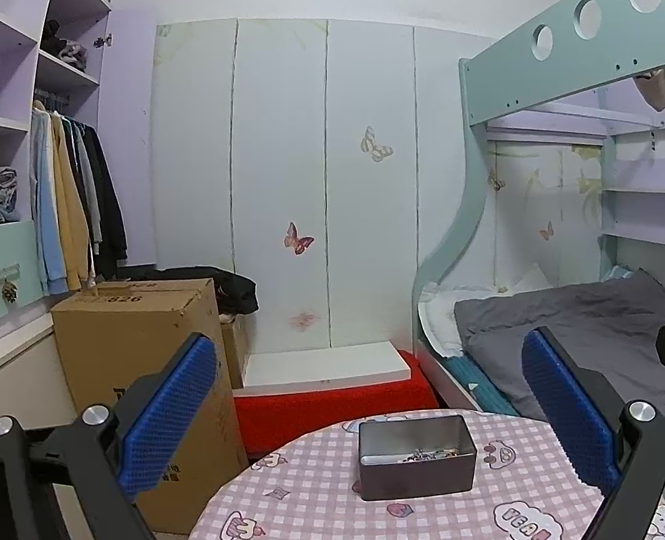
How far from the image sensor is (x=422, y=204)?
5.286 feet

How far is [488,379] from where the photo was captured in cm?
118.2

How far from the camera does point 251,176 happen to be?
4.969 feet

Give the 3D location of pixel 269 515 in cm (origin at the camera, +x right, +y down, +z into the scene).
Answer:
(-8.4, 30.3, 40.1)

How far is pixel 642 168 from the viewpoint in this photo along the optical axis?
4.619 feet

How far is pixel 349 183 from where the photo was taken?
5.124 ft

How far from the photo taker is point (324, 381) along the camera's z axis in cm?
139.0

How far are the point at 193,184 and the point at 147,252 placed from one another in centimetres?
34.0

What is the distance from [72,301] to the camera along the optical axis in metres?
0.906

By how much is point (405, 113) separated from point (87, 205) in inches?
51.88

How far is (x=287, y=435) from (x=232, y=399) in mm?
261

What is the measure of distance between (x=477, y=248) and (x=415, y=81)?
0.800m

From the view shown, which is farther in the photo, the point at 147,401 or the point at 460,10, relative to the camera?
the point at 460,10

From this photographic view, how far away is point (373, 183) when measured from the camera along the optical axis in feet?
5.159

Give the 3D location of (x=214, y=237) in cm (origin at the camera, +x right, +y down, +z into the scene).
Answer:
(-48.7, -12.4, 154.6)

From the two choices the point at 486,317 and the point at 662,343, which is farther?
the point at 486,317

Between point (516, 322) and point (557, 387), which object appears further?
point (516, 322)

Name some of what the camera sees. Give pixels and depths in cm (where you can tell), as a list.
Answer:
- cardboard box [141, 358]: 88.5 cm
- dark metal tin [417, 456]
